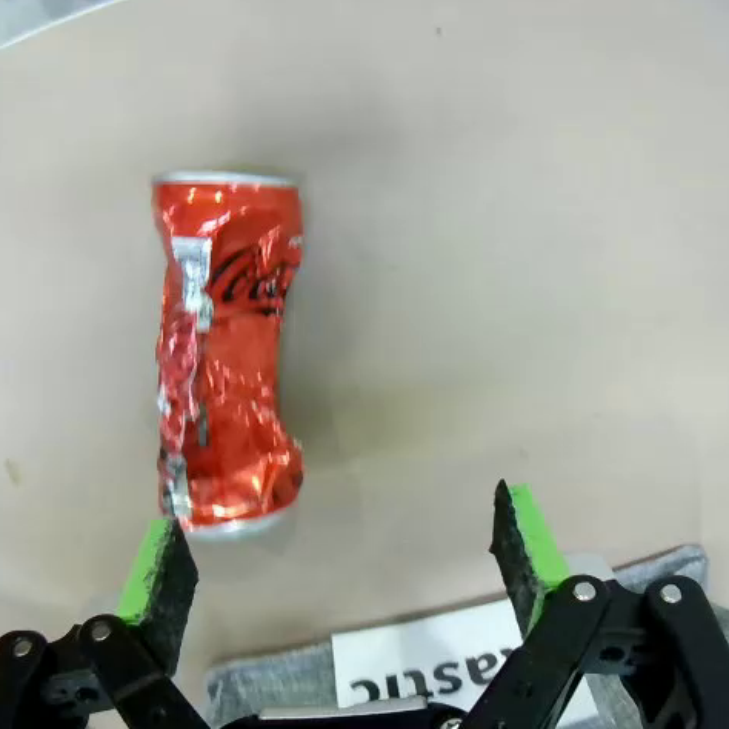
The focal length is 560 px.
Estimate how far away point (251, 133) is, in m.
0.20
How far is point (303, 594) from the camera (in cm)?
24.6
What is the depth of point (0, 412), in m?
0.23
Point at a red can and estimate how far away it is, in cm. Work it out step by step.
Position in the image: (229, 466)
Opposite edges: (157, 353), (276, 350)
Apparent span = √((276 - 157)² + (353 - 350)²) = 119 px
Physical span ≈ 4.2 cm
Depth = focal length · physical span / apparent span = 560 · 4.2 / 119 = 19.8 cm
